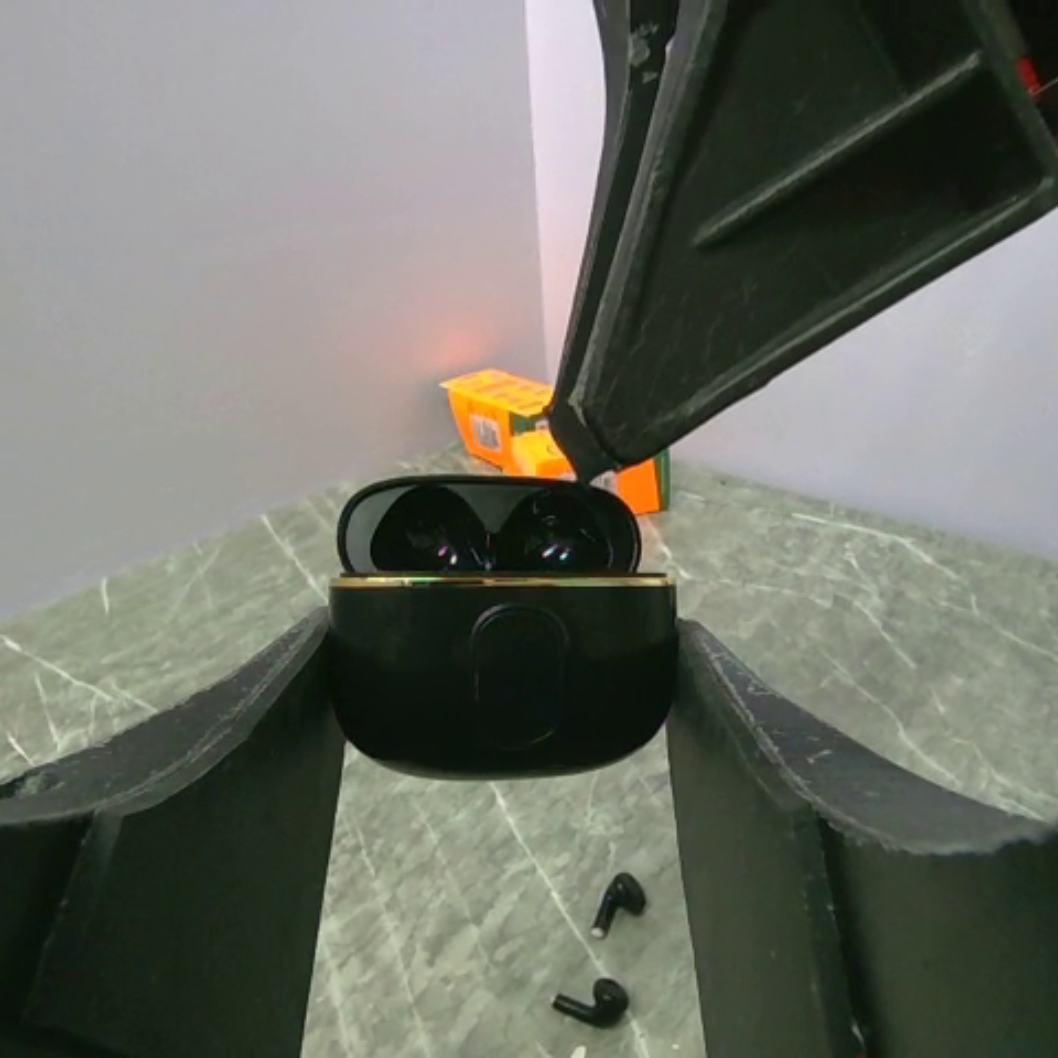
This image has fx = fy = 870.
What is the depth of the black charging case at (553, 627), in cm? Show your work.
Physical span ~ 5.2 cm
Endpoints: (331, 627), (675, 627)
Span in pixels = 675 - 331 = 344 px
Distance from the camera = focal length * physical span / span in pixels = 870 * 5.2 / 344 = 13.2 cm
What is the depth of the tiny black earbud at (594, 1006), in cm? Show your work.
Physical span ~ 2.4 cm
Endpoints: (571, 1016), (626, 994)
Span in pixels = sqrt((626 - 571)**2 + (1016 - 994)**2) = 59 px
Distance from the camera = focal length * physical span / span in pixels = 870 * 2.4 / 59 = 35.4 cm
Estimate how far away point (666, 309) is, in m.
0.131
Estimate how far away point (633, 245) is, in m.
0.129
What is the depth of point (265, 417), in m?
0.792
